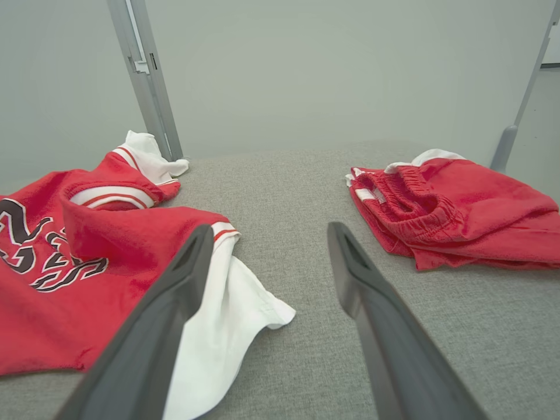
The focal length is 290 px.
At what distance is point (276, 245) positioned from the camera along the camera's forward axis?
0.878ft

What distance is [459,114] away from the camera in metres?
0.815

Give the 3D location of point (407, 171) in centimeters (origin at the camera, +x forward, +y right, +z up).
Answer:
(28.6, 12.2, 3.7)

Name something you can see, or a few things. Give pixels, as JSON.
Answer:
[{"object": "slanted metal strut", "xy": [531, 81]}]

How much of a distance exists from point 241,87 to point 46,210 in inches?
20.89

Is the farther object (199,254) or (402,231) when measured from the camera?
(402,231)

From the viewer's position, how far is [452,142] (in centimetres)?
86.0

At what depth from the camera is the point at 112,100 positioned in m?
0.672

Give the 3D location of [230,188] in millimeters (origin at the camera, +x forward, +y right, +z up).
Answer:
(359, -63, 28)

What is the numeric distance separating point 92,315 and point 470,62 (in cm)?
93.5

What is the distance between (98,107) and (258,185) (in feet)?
1.879

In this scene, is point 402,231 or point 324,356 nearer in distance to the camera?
point 324,356

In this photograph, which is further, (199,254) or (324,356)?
(324,356)

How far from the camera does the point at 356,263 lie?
87 millimetres

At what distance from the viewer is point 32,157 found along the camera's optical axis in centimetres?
70.9

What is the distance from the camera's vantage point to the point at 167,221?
231 millimetres

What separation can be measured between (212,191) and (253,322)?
20.6cm

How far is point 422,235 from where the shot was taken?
22.7 cm
